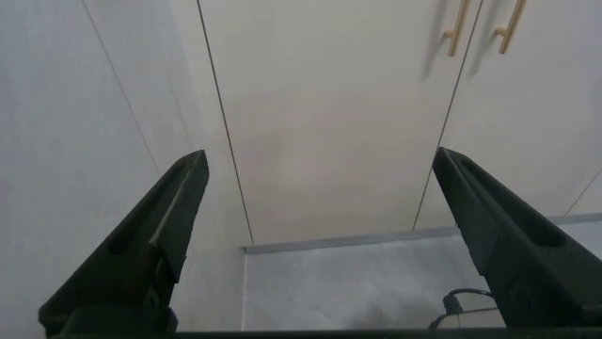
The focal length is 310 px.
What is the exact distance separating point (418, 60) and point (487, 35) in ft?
0.345

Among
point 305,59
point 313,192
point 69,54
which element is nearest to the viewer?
point 69,54

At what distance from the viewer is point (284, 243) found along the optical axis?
2.609ft

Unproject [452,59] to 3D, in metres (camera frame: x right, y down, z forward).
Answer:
(0.232, -0.173, 0.457)

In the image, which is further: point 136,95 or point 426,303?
point 426,303

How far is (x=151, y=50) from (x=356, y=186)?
1.457 feet

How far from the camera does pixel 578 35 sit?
45.6 centimetres

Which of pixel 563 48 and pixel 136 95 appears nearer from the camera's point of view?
pixel 136 95

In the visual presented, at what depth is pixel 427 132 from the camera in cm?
54.2

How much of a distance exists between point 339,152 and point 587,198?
2.124ft

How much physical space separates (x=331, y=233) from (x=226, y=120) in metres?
0.386

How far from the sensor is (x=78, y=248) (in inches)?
6.93

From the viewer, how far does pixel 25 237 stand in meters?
0.151

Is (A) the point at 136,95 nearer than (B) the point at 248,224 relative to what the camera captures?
Yes

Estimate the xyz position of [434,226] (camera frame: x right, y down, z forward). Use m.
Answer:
(0.332, 0.128, 0.752)

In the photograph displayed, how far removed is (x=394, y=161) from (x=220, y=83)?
1.125 feet

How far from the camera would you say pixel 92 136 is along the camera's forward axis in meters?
0.187

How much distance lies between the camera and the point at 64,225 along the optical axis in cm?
16.6

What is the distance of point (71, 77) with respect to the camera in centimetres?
17.0

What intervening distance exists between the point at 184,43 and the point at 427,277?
0.745 metres

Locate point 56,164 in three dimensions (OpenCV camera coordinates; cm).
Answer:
(-12.8, -0.6, 15.9)

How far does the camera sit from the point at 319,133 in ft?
1.688

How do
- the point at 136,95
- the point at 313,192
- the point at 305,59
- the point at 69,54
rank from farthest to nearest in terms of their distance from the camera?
1. the point at 313,192
2. the point at 305,59
3. the point at 136,95
4. the point at 69,54
